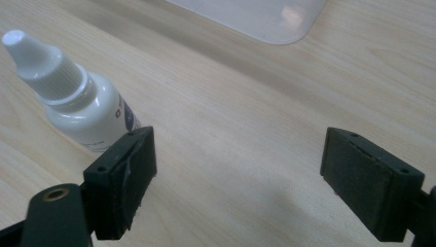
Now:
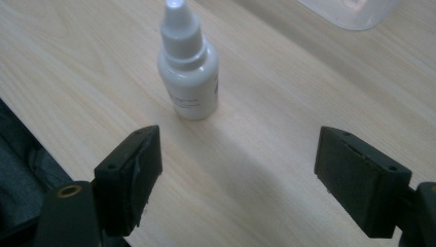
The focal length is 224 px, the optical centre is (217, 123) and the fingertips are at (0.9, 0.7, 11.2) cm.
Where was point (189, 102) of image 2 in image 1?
[96, 145]
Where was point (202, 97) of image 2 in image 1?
[107, 137]
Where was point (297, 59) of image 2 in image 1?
[229, 80]
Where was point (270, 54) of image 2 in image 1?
[201, 79]
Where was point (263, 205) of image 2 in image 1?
out of view
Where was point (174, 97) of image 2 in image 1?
[80, 143]
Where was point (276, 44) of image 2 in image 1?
[205, 69]
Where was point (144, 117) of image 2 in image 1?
[64, 169]
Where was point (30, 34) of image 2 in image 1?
out of view
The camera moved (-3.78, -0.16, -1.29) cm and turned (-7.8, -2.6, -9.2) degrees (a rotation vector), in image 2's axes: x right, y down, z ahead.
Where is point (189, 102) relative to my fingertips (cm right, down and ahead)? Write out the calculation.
In image 1: (96, 145)
Lens distortion: small
Corrected for the turn = (96, 145) rotated by (7.8, 2.6, 9.2) degrees = (109, 96)
Shift in x = 109 - 189 = -80 px
Pixels from centre = 109 - 217 = -108 px
Depth = (focal length × move right - pixels from centre × move ahead) / shift = (224 × (-3.78) - (-108) × (-1.29)) / (-80) = (-846.72 - 139.32) / (-80) = -986.04 / (-80) = 12.3 cm
Right of the camera = (x - centre x) × depth / focal length = (189 - 217) × 12.3 / 224 = -1.5 cm
Down from the camera = (y - centre y) × depth / focal length = (102 - 123) × 12.3 / 224 = -1.2 cm
From the fingertips = (right, down, depth) - fingertips = (-1.5, -1.2, 12.3) - (0.9, 0.7, 11.2) = (-2.4, -1.9, 1.1) cm
Is that point where the fingertips would close? no
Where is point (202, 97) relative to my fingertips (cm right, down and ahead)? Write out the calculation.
In image 1: (107, 137)
Lens distortion: small
Corrected for the turn = (107, 137) rotated by (7.8, 2.6, 9.2) degrees = (120, 90)
Shift in x = 120 - 202 = -82 px
Pixels from centre = 120 - 217 = -97 px
Depth = (focal length × move right - pixels from centre × move ahead) / shift = (224 × (-3.78) - (-97) × (-1.29)) / (-82) = (-846.72 - 125.13) / (-82) = -971.85 / (-82) = 11.9 cm
Right of the camera = (x - centre x) × depth / focal length = (202 - 217) × 11.9 / 224 = -0.8 cm
Down from the camera = (y - centre y) × depth / focal length = (97 - 123) × 11.9 / 224 = -1.4 cm
From the fingertips = (right, down, depth) - fingertips = (-0.8, -1.4, 11.9) - (0.9, 0.7, 11.2) = (-1.7, -2.1, 0.7) cm
Is that point where the fingertips would close? maybe
